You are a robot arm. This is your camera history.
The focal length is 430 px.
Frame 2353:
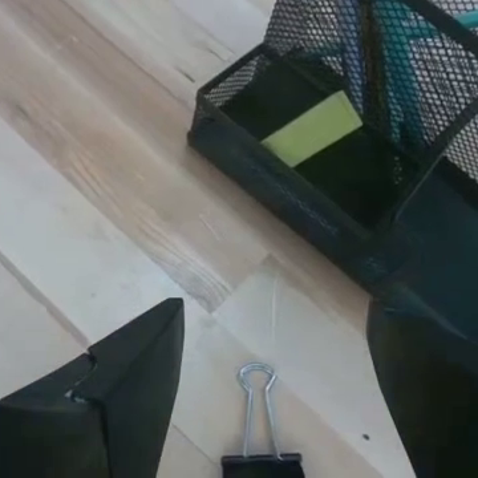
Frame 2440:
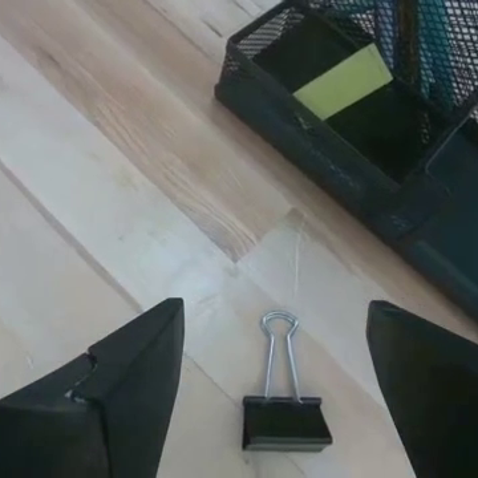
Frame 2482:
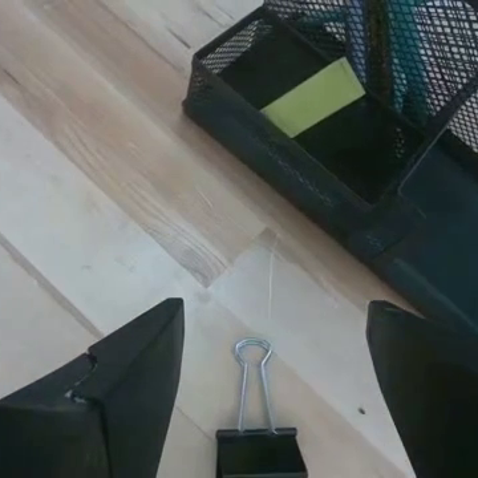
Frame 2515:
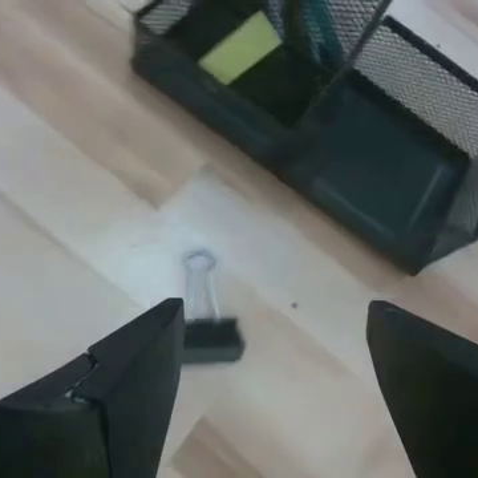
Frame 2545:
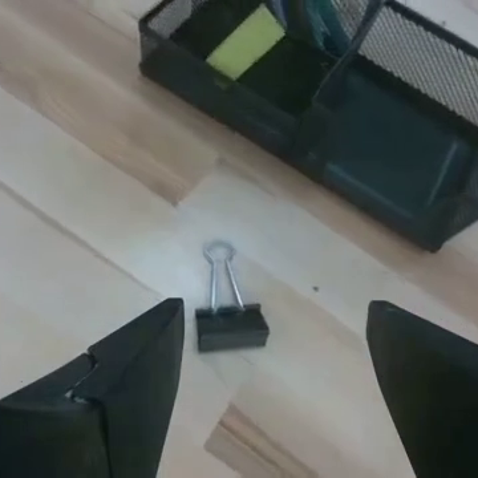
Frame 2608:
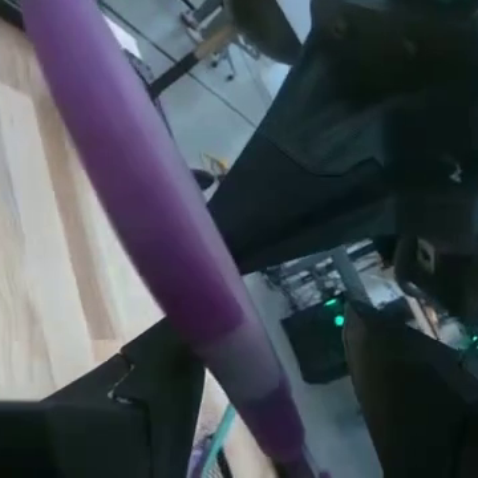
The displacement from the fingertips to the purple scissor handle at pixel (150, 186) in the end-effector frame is 2.3 cm left, 4.2 cm up and 3.7 cm back.
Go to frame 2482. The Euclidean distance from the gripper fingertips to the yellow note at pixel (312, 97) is 13.6 cm.
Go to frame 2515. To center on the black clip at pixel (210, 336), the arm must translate left.
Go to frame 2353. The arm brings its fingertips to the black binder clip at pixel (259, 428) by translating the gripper 0.1 cm left, 8.2 cm down and 4.6 cm forward.
